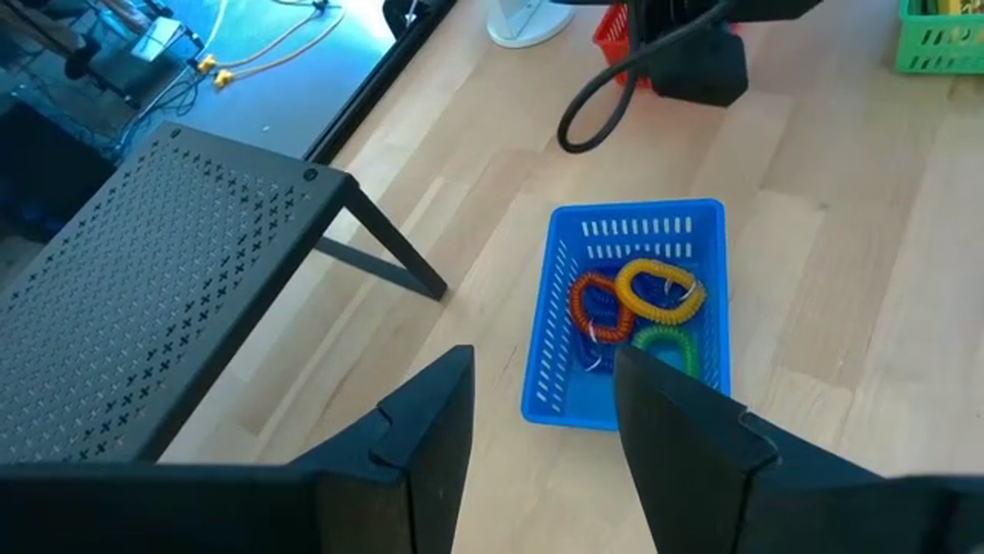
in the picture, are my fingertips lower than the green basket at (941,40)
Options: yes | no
yes
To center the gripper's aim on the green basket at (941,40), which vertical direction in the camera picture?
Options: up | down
up
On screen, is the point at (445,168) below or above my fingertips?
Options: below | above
above
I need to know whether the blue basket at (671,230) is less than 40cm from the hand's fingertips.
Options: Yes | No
Yes
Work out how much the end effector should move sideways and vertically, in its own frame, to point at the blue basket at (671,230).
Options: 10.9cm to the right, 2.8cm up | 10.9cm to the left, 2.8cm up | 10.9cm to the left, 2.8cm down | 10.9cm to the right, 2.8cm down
10.9cm to the right, 2.8cm down
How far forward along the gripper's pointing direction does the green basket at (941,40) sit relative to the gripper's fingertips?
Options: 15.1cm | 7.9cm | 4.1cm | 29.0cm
29.0cm
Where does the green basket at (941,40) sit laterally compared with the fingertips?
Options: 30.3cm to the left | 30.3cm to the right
30.3cm to the right
